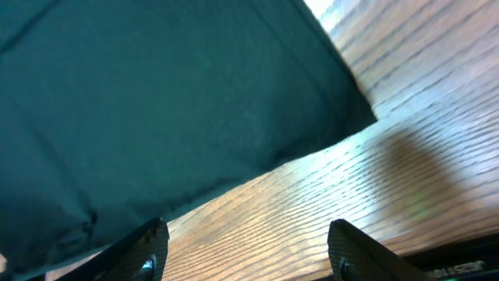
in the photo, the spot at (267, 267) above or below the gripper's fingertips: Below
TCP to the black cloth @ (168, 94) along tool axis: 11.7 centimeters
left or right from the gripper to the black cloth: Left
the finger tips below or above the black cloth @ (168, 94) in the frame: Below
